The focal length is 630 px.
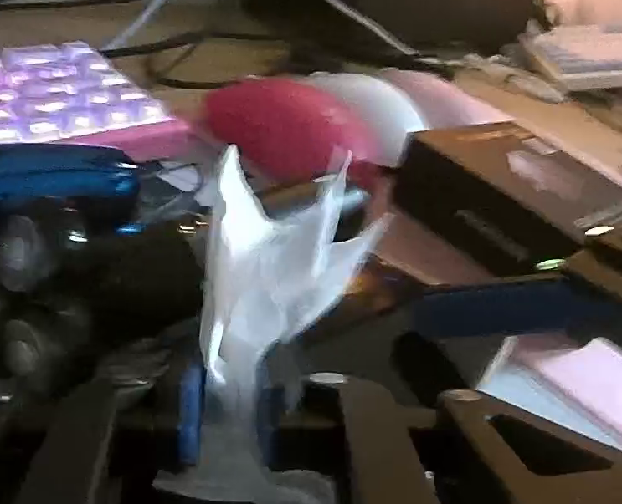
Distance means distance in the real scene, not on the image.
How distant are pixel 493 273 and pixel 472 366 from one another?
8.2 cm

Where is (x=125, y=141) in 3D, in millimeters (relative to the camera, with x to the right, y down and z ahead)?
(-84, -50, 275)

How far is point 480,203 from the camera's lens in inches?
11.09

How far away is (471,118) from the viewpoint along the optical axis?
38.6cm

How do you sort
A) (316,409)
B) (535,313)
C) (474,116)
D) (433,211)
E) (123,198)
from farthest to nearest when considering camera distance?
(474,116), (433,211), (123,198), (535,313), (316,409)

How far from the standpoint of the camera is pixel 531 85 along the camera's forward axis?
0.632m

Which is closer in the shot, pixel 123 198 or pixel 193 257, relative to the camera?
pixel 193 257

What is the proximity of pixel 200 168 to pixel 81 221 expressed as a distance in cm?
15.6

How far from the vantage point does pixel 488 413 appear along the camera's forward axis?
3.73 inches

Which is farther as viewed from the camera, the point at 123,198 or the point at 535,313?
the point at 123,198

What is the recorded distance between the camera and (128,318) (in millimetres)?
176

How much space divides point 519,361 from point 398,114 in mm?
178

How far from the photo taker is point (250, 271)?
15.2cm

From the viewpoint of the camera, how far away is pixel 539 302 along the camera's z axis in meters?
0.188

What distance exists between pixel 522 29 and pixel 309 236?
717mm

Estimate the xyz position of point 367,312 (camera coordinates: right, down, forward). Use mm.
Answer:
(21, 22, 223)

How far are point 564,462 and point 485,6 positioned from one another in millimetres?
696

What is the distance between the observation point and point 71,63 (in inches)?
12.25

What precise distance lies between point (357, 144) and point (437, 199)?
0.050m

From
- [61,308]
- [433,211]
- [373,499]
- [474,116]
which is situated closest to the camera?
[373,499]

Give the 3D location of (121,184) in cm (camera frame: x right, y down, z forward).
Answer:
(-7.0, -2.5, 22.4)

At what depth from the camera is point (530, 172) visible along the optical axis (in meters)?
0.300

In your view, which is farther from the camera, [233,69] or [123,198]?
[233,69]
